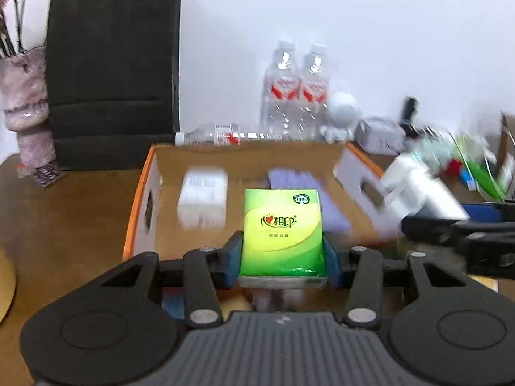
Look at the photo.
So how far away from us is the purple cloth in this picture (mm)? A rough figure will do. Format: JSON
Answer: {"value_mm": 396}
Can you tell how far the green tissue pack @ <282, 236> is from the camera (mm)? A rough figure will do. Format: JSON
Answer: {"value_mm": 144}
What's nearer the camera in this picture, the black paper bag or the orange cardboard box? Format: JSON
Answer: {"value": "orange cardboard box"}
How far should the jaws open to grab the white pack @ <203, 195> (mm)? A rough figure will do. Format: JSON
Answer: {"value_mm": 63}
